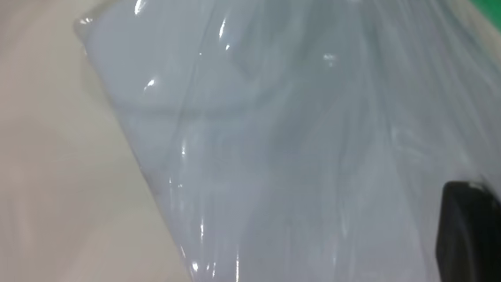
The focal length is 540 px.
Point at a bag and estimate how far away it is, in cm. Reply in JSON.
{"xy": [291, 110], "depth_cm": 28.4}
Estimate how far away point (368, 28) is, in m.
0.283
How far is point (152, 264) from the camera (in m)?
0.284
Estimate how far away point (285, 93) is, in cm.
28.8
